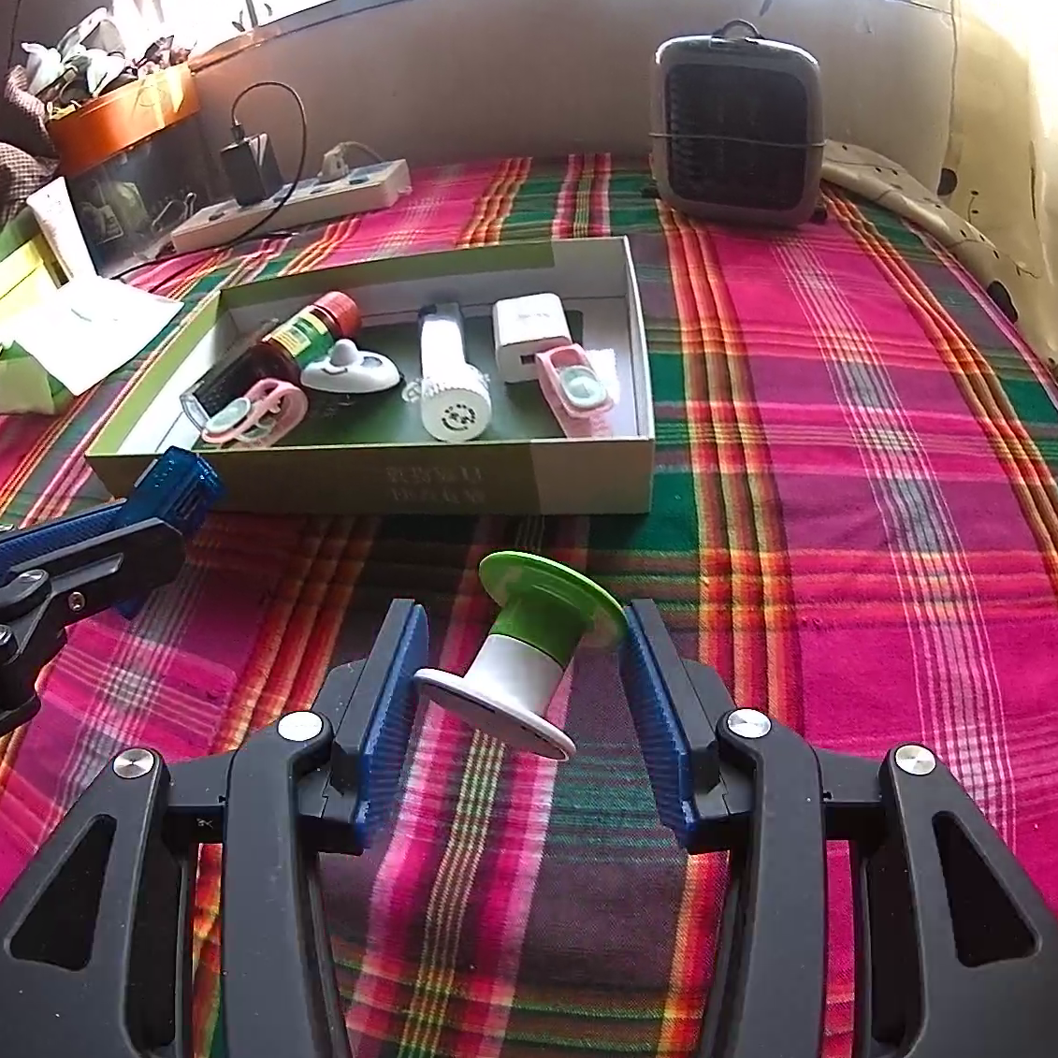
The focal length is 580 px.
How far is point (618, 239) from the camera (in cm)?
26.7
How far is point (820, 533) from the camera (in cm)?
17.6
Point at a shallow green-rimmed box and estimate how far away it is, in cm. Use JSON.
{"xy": [554, 473], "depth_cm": 18.3}
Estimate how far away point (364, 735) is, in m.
0.076
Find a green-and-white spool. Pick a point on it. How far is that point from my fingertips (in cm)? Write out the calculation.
Where the fingertips would meet: at (521, 628), depth: about 12.9 cm
Green-and-white spool: at (554, 609), depth: about 10.8 cm
Forward = object depth - fingertip depth = 10.8 - 12.9 = -2.1 cm
Right of the fingertips: about 0.6 cm
Down from the fingertips: about -1.0 cm
Straight-line distance = sqrt(forward^2 + right^2 + down^2) = sqrt((-2.1)^2 + 0.6^2 + (-1.0)^2) = 2.4 cm
